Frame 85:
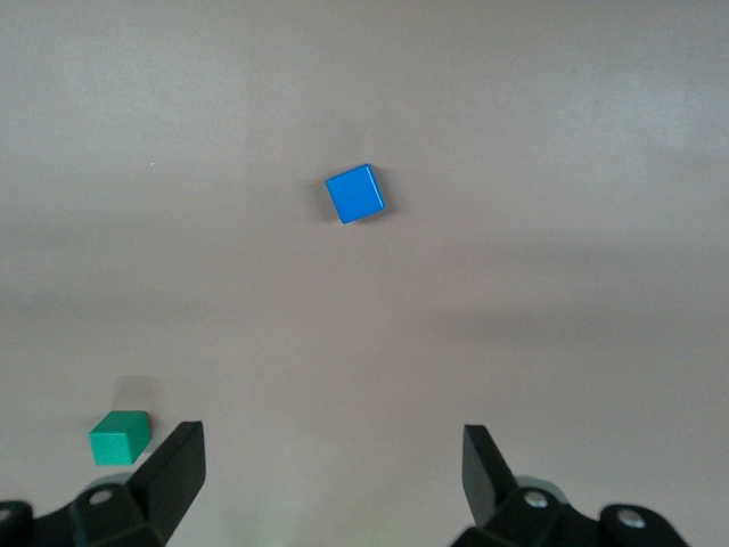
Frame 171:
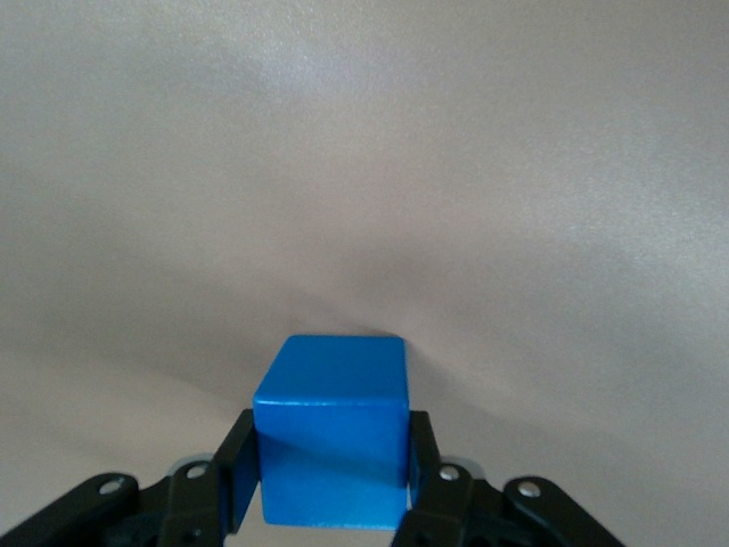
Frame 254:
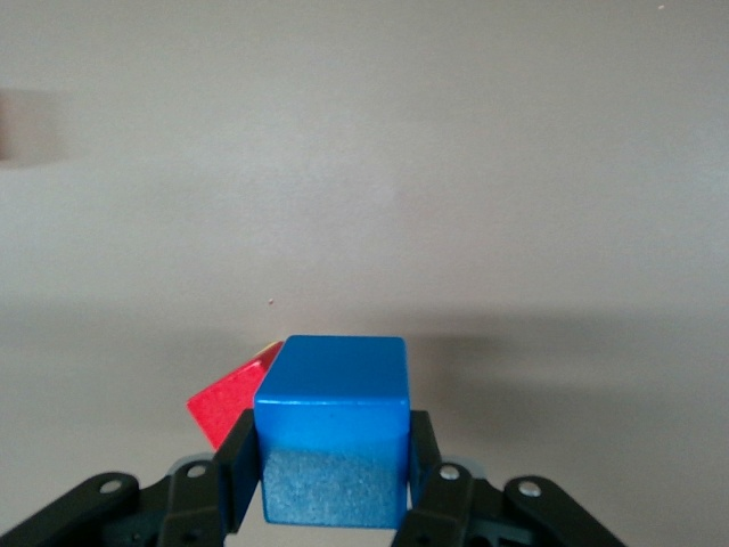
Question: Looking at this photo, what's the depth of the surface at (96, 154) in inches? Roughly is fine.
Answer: Around 13 in.

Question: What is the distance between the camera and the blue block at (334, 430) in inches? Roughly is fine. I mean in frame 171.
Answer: Depth: 5 in.

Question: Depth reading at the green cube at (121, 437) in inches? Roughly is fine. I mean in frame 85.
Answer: Close to 22 in.

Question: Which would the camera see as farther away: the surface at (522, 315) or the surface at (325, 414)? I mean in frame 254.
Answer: It would be the surface at (522, 315).

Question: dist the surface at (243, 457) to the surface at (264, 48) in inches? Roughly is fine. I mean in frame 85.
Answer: Straight line: 20 in.

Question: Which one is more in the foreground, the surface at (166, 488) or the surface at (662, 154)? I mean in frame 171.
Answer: The surface at (166, 488) is closer to the camera.

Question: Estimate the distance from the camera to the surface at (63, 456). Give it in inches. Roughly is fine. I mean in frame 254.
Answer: 14 in, roughly.

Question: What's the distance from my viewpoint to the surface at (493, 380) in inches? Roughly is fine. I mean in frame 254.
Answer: Roughly 12 in.

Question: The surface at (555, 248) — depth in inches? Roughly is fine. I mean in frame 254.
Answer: Roughly 12 in.

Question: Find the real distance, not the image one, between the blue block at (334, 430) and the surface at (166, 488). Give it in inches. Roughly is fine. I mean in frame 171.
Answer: 2 in or so.

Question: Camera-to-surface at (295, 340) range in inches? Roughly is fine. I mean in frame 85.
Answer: 22 in from the camera.

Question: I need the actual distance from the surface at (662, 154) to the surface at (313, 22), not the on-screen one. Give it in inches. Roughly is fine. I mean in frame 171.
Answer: Roughly 5 in.

